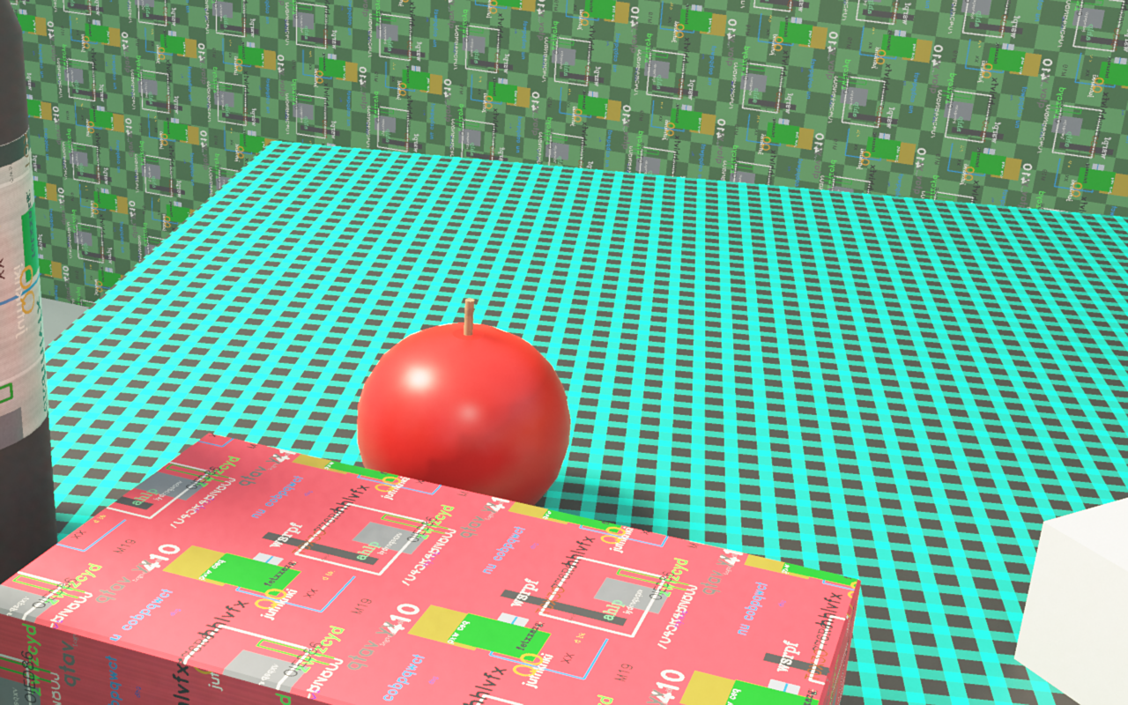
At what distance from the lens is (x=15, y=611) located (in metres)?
0.309

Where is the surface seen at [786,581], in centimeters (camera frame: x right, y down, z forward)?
(5.1, 5.2, 34.1)

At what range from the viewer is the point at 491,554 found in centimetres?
34.3

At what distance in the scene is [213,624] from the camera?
1.015 feet

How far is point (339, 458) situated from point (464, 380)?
8.1cm

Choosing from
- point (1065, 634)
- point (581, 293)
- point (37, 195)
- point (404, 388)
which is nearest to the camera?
point (1065, 634)

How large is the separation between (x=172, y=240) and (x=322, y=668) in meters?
0.382

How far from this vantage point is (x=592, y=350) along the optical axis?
560mm

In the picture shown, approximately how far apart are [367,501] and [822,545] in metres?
0.144

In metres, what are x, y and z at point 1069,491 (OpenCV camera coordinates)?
(0.161, 0.044, 0.478)

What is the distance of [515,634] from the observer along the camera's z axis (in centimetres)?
31.3

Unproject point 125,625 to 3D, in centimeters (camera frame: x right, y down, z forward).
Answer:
(-9.0, 5.6, 30.7)

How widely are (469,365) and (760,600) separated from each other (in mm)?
112

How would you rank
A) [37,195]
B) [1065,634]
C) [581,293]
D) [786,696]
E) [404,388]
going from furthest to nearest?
1. [37,195]
2. [581,293]
3. [404,388]
4. [1065,634]
5. [786,696]

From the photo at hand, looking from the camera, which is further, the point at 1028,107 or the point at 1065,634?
the point at 1028,107

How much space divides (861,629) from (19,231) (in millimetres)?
234

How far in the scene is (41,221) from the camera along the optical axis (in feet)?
9.844

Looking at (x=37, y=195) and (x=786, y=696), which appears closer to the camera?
(x=786, y=696)

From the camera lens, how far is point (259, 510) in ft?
1.163

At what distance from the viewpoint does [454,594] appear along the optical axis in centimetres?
32.6

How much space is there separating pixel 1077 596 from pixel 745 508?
4.43 inches

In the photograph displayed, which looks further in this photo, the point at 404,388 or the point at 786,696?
the point at 404,388

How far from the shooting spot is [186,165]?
2842 mm
